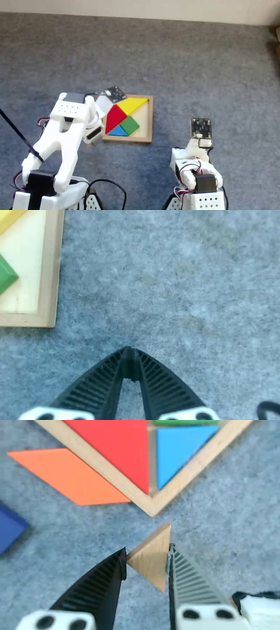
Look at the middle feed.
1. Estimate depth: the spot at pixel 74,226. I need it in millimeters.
149 millimeters
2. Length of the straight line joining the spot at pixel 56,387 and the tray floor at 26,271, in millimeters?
87 millimeters
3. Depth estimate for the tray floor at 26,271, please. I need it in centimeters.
14.6 centimeters
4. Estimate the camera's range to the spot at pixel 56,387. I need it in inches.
5.3 inches
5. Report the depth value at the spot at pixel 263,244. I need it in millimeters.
135 millimeters
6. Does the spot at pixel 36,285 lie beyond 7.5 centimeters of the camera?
Yep
